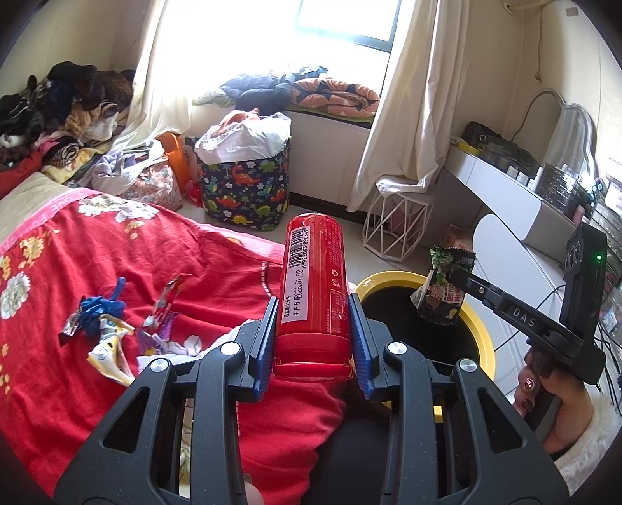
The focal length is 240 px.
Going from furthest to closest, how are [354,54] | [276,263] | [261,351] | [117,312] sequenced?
[354,54] > [276,263] > [117,312] > [261,351]

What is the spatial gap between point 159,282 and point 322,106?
1.349m

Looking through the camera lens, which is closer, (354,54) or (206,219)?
(206,219)

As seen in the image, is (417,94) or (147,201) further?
(147,201)

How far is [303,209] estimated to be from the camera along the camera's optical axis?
162.0 centimetres

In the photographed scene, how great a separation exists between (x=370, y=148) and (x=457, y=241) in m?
0.675

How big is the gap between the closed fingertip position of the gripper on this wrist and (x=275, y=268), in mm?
244

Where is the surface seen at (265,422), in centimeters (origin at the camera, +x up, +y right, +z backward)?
(-17.6, -4.5, -18.9)

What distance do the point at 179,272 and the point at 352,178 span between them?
4.338 ft

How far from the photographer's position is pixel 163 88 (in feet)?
3.682

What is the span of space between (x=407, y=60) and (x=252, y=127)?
2.894ft

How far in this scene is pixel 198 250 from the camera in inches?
14.26

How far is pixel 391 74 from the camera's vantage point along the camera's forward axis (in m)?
0.944

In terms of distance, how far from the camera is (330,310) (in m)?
0.100

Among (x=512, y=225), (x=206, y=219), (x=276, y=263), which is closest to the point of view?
(x=276, y=263)

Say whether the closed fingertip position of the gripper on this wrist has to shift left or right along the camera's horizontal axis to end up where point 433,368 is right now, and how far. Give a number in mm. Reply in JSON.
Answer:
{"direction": "right", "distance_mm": 43}

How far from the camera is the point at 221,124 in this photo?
1073 mm

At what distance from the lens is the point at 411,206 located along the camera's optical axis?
1.197 metres

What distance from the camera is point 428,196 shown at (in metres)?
1.143

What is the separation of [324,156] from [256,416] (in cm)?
143.8

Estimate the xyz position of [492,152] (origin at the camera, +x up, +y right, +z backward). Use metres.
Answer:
(0.508, 0.978, -0.937)

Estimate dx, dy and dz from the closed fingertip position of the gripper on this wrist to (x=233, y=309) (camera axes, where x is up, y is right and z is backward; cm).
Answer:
(-5.0, -10.6, -17.9)

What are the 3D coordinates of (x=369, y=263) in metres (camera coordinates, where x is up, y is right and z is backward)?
(-0.090, 0.324, -1.300)

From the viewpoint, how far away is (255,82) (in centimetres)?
125.1

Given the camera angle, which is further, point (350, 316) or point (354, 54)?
point (354, 54)

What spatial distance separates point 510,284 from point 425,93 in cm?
94.9

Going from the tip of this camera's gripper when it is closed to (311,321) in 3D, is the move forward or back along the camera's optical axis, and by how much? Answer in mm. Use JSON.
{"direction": "back", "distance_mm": 36}
